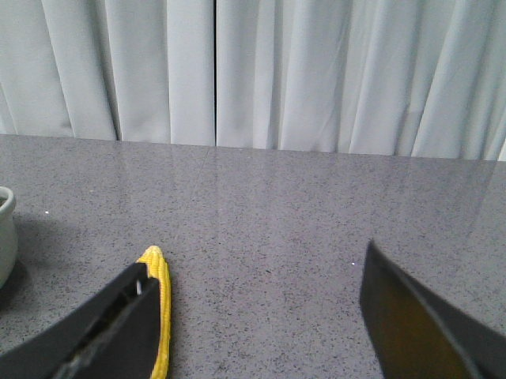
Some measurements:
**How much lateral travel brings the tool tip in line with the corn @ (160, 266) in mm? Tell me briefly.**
99 mm left or so.

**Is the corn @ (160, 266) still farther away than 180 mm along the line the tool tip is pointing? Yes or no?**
Yes.

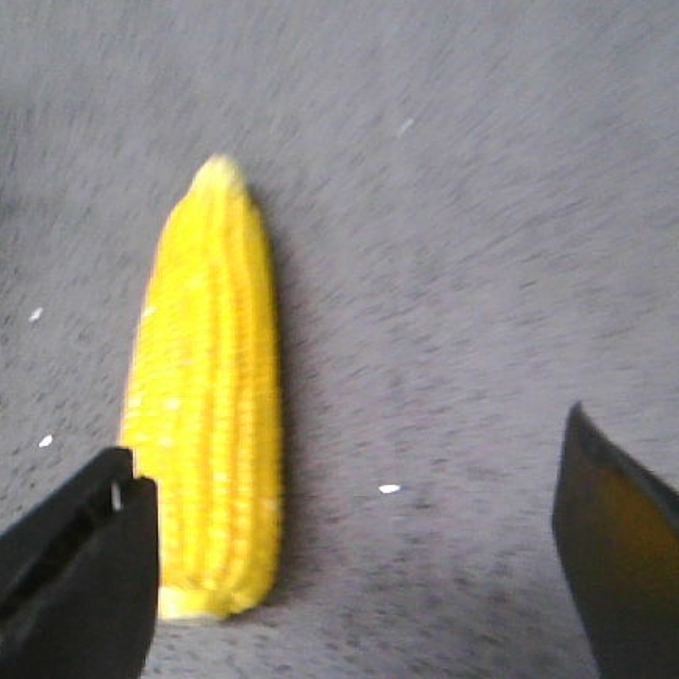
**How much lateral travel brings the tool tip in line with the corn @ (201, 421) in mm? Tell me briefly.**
46 mm left or so.

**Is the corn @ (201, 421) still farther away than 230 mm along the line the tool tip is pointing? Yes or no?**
No.

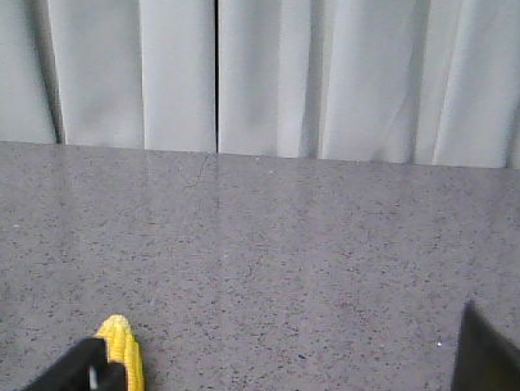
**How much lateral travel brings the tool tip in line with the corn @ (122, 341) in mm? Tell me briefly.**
105 mm left or so.

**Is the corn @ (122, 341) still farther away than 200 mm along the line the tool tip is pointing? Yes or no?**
Yes.

